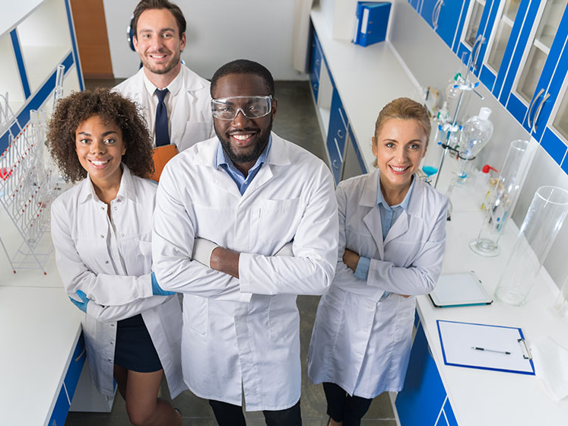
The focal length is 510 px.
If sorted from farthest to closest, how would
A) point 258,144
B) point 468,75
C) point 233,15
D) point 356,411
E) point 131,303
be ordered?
point 233,15 → point 468,75 → point 356,411 → point 131,303 → point 258,144

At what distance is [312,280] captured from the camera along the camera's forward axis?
163 cm

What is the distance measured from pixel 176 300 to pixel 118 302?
0.98 ft

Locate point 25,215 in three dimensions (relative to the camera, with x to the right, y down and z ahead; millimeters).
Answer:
(-1165, 12, 2229)

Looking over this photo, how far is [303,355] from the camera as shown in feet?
9.64

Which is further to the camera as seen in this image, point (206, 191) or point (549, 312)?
point (549, 312)

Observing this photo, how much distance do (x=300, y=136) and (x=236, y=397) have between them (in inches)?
141

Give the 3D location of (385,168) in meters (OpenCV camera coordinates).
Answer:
(0.34, -0.15, 1.76)

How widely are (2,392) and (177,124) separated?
4.43ft

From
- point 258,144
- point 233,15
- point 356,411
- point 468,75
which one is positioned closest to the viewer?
point 258,144

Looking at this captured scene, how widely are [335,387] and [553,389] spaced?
2.77 ft

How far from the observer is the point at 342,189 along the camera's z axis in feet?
6.18

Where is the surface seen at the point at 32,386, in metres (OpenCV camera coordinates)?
(-0.88, 0.61, 1.74)

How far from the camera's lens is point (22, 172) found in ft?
7.19

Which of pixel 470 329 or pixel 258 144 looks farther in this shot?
pixel 470 329

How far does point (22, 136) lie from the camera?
2381 millimetres

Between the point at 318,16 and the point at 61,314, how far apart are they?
15.0ft

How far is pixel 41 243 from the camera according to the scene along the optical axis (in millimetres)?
2373

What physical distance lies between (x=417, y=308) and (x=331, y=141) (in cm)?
253

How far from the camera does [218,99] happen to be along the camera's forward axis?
58.5 inches

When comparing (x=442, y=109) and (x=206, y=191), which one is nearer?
(x=206, y=191)

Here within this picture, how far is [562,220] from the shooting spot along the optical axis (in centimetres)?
205

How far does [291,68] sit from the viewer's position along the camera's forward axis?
20.8 ft
